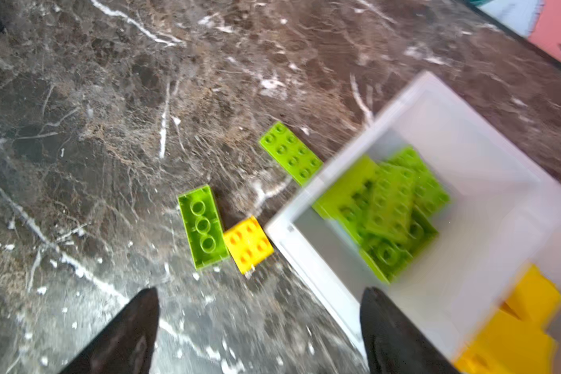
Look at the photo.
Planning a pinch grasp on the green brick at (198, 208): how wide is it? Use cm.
3.2 cm.

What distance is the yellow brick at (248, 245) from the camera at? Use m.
0.221 m.

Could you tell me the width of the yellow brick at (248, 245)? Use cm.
3.2 cm.

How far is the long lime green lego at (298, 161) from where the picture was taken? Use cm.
26.8 cm.

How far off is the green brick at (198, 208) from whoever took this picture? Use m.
0.251 m.

